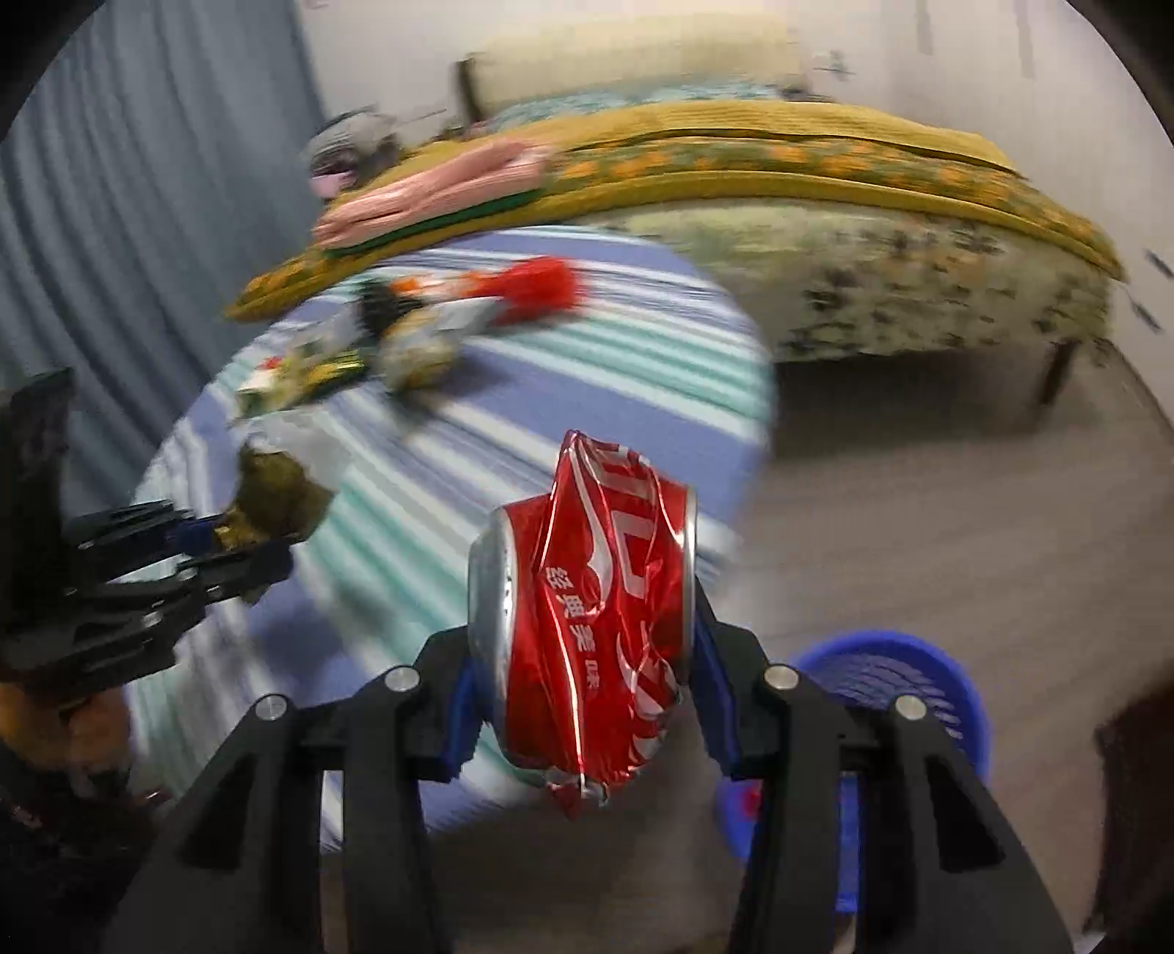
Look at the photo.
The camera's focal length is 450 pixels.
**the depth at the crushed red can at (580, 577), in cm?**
about 9 cm

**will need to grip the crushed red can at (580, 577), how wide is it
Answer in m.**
about 0.05 m

